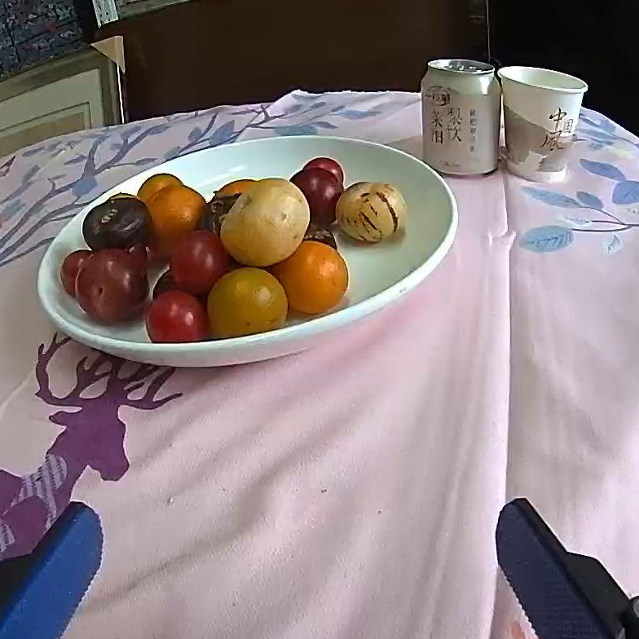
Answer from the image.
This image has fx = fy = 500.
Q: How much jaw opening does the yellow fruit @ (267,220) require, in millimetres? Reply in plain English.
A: I'd estimate 35 mm.
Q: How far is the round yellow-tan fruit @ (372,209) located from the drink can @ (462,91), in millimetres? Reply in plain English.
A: 148 mm
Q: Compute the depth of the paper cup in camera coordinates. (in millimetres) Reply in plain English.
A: Roughly 299 mm.
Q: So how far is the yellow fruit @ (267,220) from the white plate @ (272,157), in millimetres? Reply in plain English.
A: I get 191 mm.
